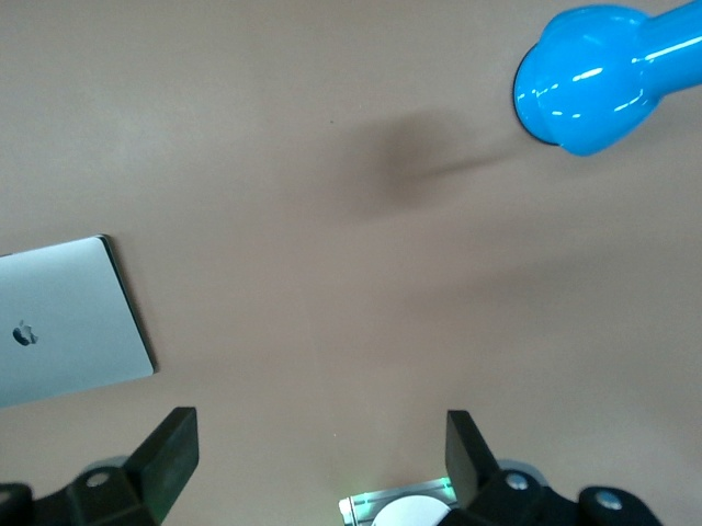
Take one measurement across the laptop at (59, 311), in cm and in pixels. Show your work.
True size ≈ 21.1 cm
Edges: (46, 247), (77, 390)
Size in pixels = √((77 - 46)² + (390 - 247)²) = 146 px
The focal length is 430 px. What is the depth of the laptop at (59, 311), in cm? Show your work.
Depth = focal length × true size / size in pixels = 430 × 21.1 / 146 = 62.1 cm
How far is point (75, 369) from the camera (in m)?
0.603
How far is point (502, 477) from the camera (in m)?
0.106
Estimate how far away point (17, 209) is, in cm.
55.2
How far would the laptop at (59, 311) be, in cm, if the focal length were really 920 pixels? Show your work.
Depth = focal length × true size / size in pixels = 920 × 21.1 / 146 = 133.0 cm
